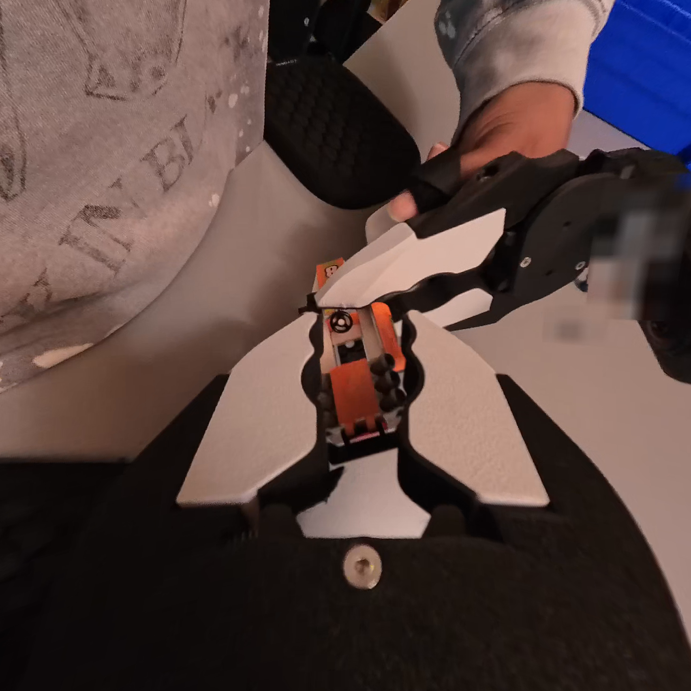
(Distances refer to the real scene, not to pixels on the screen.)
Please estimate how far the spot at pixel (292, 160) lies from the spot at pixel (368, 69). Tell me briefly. Close to 190 millimetres.
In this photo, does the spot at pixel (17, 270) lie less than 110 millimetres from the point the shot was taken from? no
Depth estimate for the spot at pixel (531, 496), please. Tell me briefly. Estimated at 62 millimetres.
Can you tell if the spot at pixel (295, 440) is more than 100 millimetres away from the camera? no
